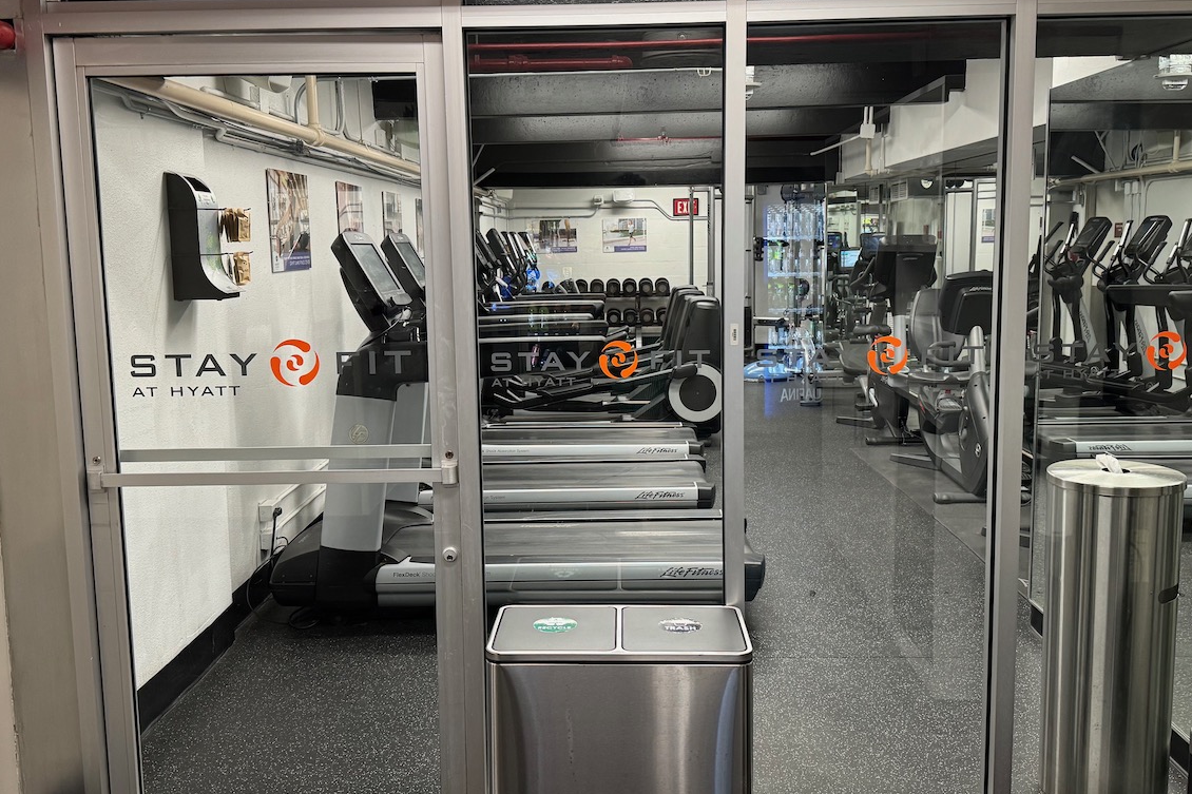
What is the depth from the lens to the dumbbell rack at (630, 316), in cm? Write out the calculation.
Edges: (599, 311), (664, 316)
True size across the view ≈ 20.1 cm
Apparent size = √((664 - 599)² + (316 - 311)²) = 65 px
Focal length ≈ 1010 px
Distance = focal length × true size / apparent size = 1010 × 20.1 / 65 = 312.3 cm
